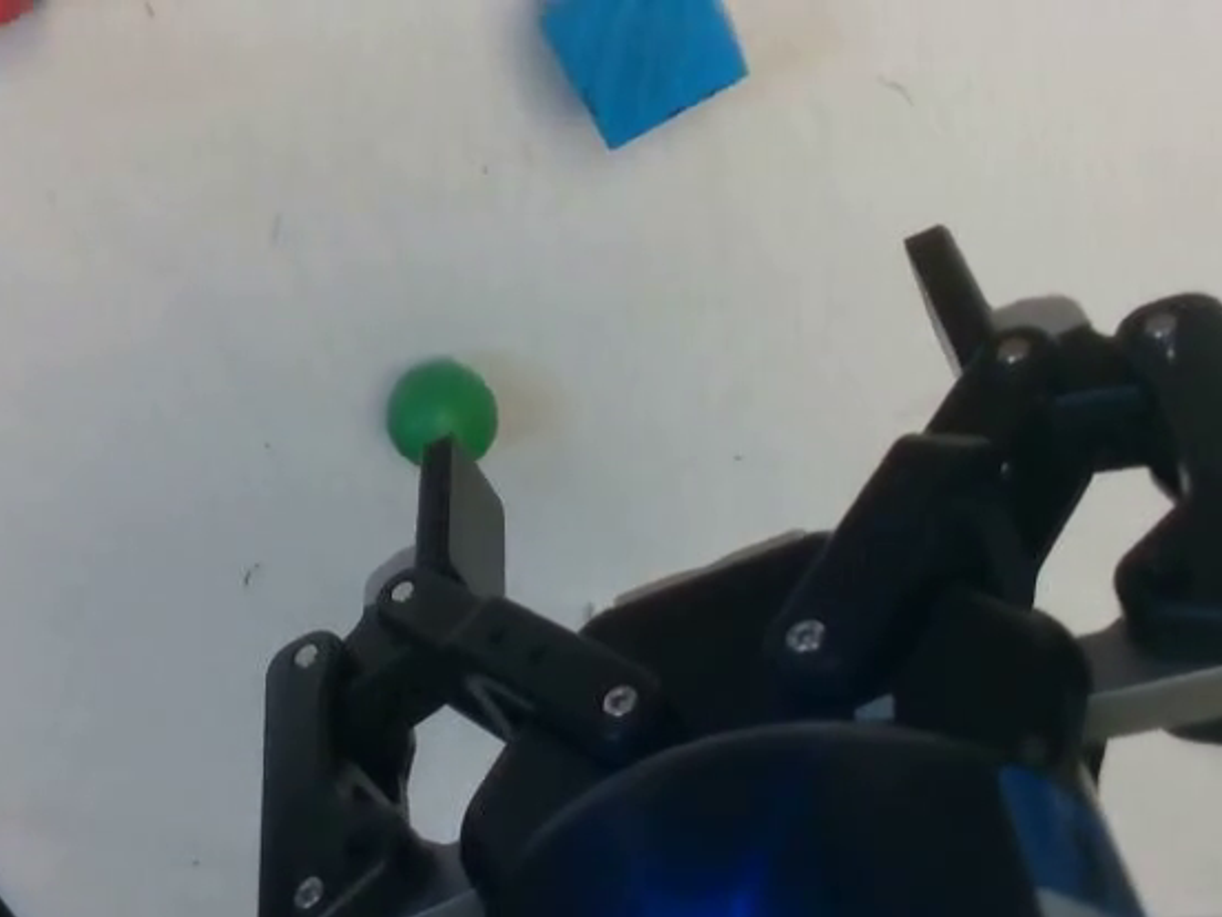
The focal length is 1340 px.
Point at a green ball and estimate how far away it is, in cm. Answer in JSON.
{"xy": [443, 410], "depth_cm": 51.7}
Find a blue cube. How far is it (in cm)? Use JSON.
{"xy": [645, 58], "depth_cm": 41.5}
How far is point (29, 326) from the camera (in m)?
0.535
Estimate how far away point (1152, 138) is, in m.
0.481
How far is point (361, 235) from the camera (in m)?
0.509
